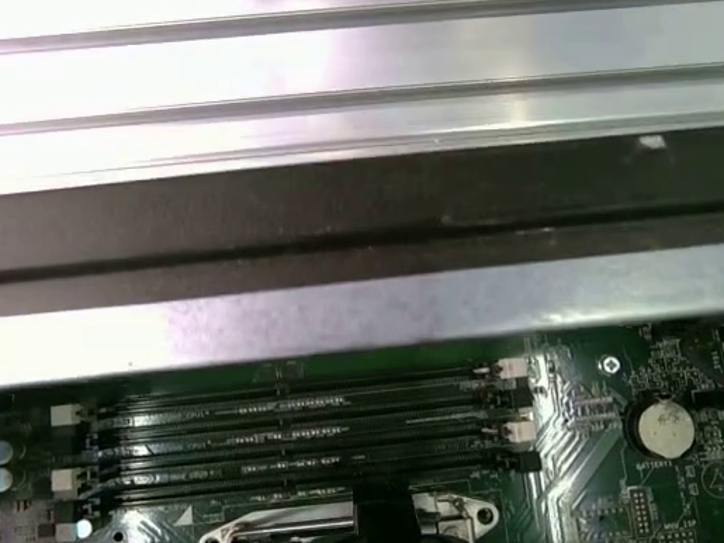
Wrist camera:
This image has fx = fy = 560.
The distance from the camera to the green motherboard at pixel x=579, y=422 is 7.8 inches.
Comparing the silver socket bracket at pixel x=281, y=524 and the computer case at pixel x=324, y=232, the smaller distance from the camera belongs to the computer case.
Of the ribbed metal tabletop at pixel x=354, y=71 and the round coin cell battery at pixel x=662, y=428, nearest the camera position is the round coin cell battery.
